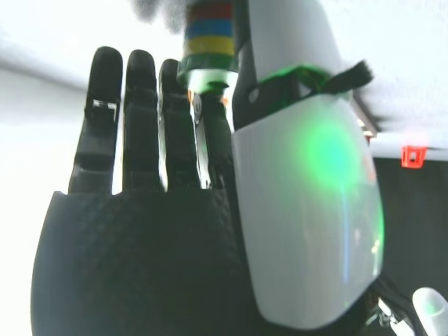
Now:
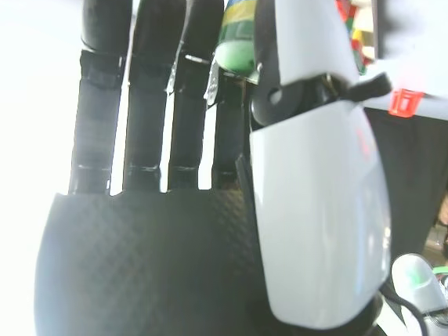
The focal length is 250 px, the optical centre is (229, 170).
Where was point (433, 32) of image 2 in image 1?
[410, 119]
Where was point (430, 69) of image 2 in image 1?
[422, 135]
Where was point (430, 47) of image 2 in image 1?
[413, 125]
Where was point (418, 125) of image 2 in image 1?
[438, 168]
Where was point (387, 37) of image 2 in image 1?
[379, 122]
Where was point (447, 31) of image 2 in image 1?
[420, 118]
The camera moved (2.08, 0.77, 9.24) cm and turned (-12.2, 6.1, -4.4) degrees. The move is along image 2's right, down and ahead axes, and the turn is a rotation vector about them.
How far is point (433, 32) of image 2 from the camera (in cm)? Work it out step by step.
In image 1: (410, 119)
Lens distortion: too large to triangulate
Depth: about 19.4 cm
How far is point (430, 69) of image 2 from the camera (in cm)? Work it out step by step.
In image 1: (422, 135)
Lens distortion: too large to triangulate
Depth: about 27.7 cm
